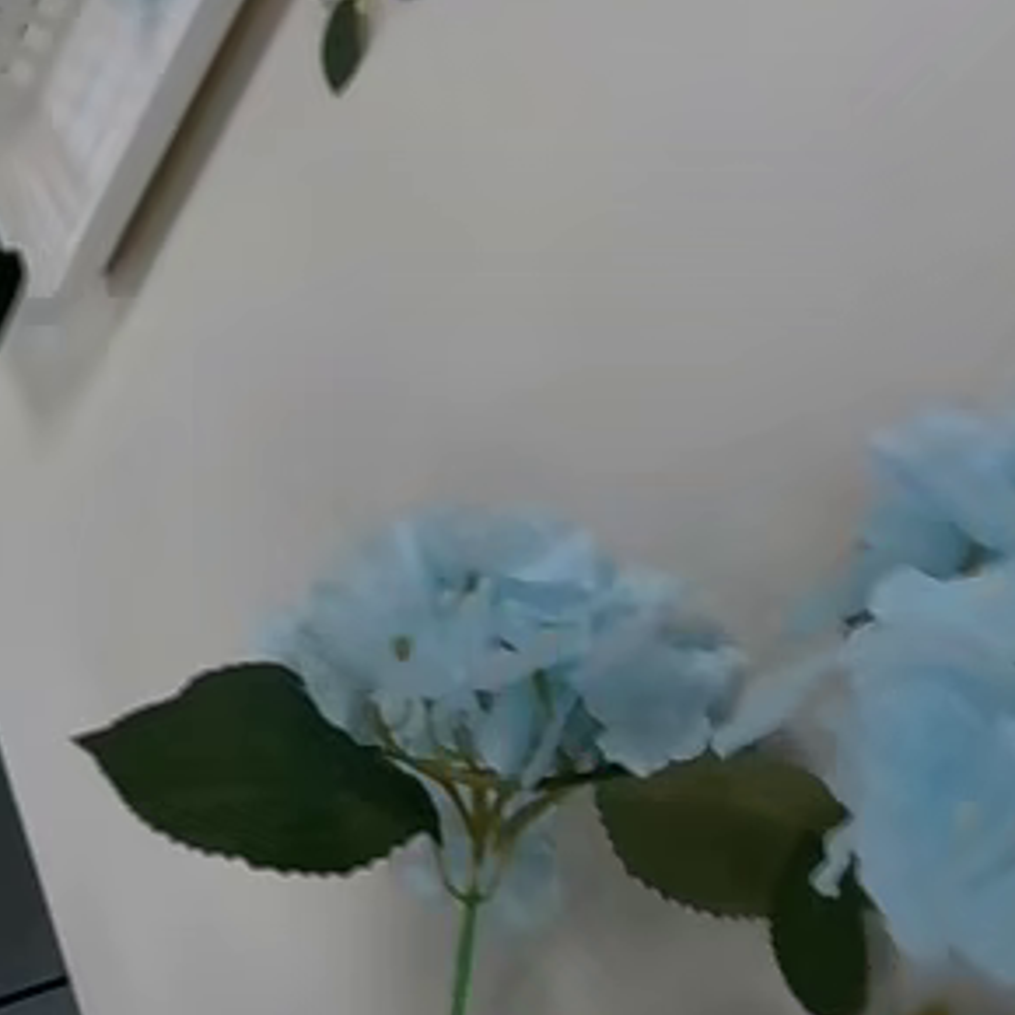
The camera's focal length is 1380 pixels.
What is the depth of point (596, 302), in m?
0.480
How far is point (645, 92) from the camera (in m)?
0.485
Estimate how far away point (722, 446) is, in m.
0.420
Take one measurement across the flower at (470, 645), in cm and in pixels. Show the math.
Real span ≈ 9.7 cm
Edges: (368, 543), (598, 773)
Span in the image = √((598 − 368)² + (773 − 543)²) = 325 px
